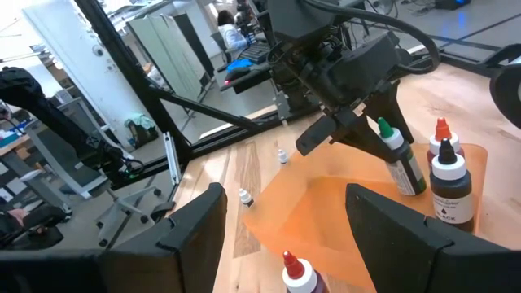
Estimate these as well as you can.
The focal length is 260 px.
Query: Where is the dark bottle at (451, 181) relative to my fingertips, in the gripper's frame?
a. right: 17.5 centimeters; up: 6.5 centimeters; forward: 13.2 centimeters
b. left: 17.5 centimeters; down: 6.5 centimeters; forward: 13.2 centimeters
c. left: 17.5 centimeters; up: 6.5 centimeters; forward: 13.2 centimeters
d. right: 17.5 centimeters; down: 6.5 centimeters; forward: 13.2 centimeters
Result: d
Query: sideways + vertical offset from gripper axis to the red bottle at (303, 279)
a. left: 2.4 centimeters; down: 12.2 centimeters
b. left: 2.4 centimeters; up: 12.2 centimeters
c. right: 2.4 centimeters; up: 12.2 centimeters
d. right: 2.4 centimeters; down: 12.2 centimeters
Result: d
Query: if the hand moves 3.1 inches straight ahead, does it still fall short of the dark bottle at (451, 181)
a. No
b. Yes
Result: b
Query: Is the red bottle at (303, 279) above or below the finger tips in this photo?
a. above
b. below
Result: b
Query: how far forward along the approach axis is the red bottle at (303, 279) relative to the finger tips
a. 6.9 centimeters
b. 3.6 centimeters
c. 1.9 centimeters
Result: a
